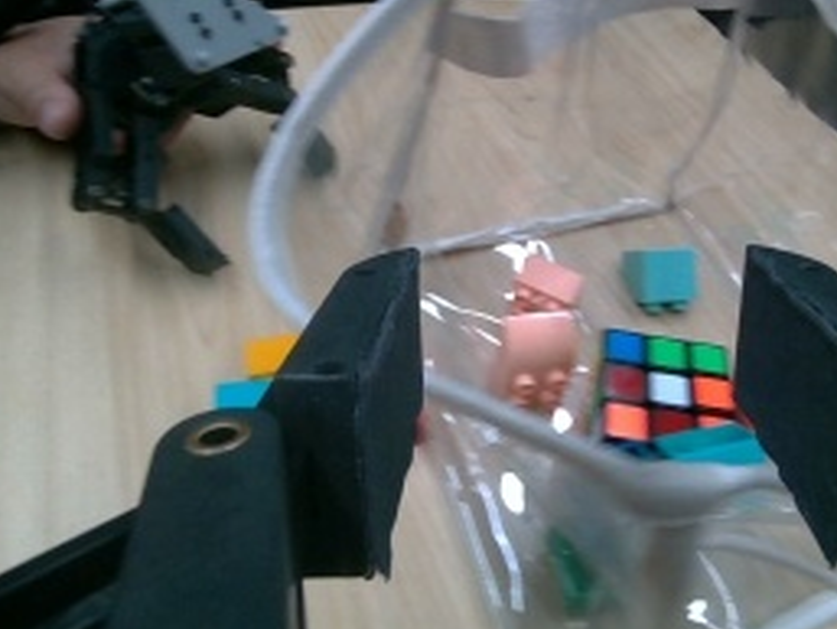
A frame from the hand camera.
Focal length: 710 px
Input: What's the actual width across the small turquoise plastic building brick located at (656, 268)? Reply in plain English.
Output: The estimated width of the small turquoise plastic building brick located at (656, 268) is 1.5 in.
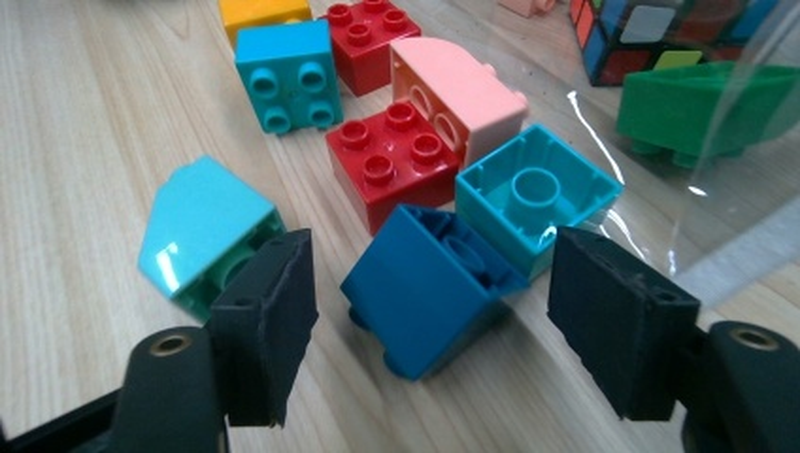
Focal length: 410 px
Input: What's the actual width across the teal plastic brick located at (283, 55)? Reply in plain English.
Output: The estimated width of the teal plastic brick located at (283, 55) is 1.2 in.
